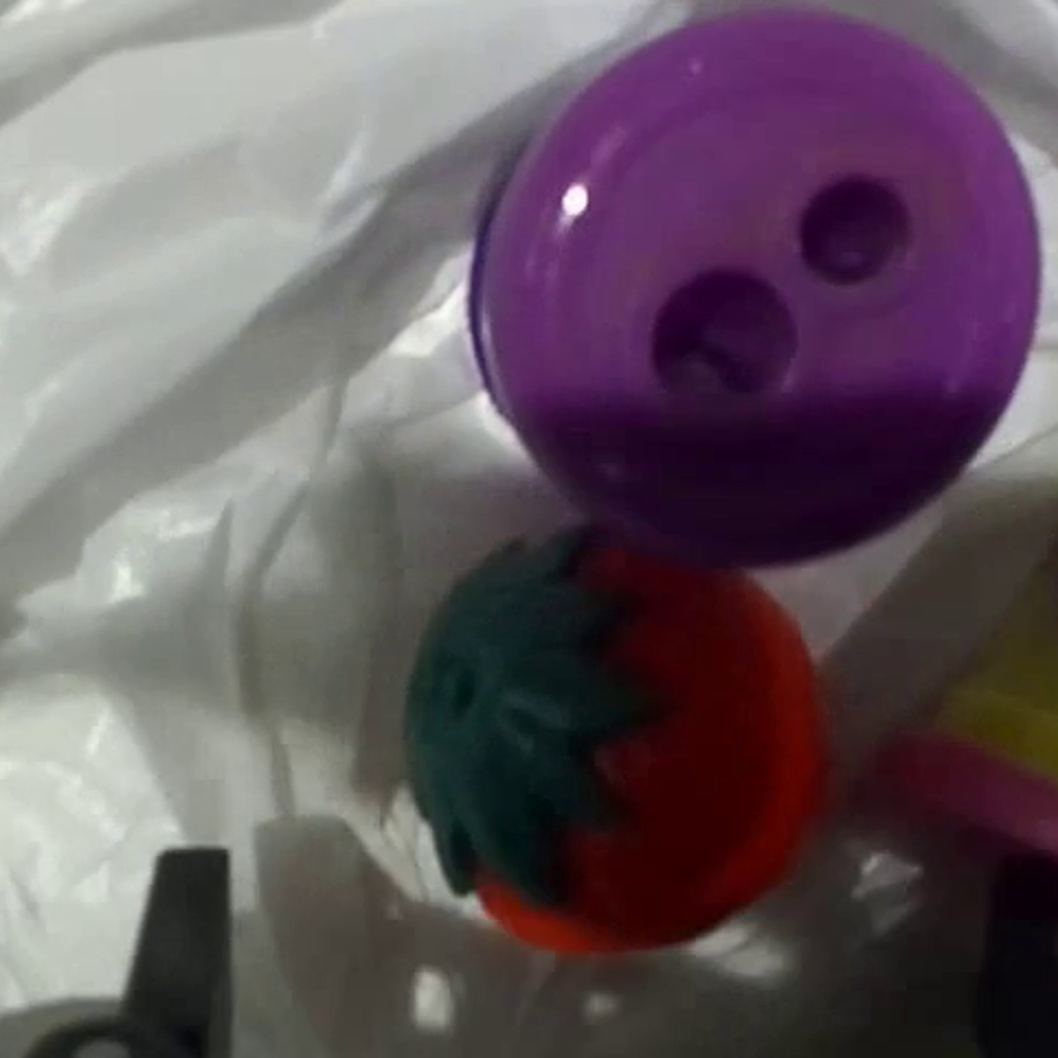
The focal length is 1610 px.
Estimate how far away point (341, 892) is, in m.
0.197
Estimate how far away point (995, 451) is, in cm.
18.4
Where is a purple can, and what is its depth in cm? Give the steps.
Pixel: (753, 299)
Edges: (533, 453), (998, 121)
Apparent size = sqrt((998 - 533)^2 + (453 - 121)^2) = 571 px
Real size ≈ 4.4 cm
Distance from the camera = focal length * real size / apparent size = 1610 * 4.4 / 571 = 12.4 cm
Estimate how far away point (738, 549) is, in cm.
13.7
